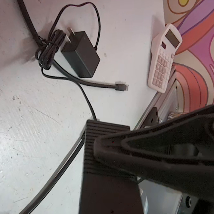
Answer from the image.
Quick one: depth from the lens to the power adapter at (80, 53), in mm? It's about 296 mm away.
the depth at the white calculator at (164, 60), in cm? I'd estimate 57.8 cm.
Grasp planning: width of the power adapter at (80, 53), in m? Close to 0.042 m.
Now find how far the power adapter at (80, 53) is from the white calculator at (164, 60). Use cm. About 34.4 cm.
